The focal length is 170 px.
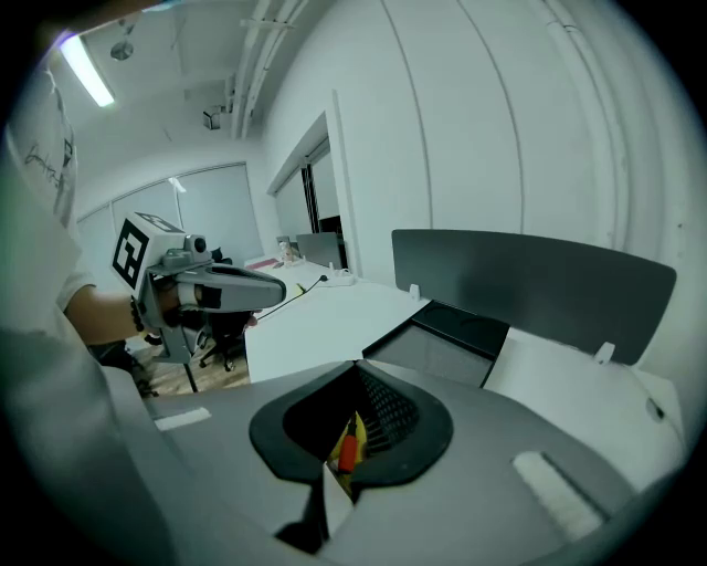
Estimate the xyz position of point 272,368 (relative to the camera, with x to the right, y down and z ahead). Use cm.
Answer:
(-21.4, 23.0, 37.6)

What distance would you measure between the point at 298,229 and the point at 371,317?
182.7 cm

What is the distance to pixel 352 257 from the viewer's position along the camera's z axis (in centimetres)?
97.7

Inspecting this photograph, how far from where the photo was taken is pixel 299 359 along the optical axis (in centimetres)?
39.9

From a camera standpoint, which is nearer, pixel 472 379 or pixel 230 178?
pixel 472 379

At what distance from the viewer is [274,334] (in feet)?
1.69

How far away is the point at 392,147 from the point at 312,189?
118.6 centimetres

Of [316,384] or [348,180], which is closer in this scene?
[316,384]

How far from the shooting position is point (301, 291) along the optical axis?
0.84 meters

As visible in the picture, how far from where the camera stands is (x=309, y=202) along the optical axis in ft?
5.26

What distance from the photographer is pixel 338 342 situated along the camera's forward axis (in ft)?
1.47

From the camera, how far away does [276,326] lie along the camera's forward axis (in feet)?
1.83

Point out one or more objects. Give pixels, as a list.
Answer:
- handle [347, 452]

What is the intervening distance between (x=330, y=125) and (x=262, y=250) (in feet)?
7.55

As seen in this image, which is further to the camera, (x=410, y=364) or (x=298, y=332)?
(x=298, y=332)

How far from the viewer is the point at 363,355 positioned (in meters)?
0.31

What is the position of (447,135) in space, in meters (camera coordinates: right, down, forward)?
(0.299, -0.465, 0.396)

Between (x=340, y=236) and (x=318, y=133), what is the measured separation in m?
0.85
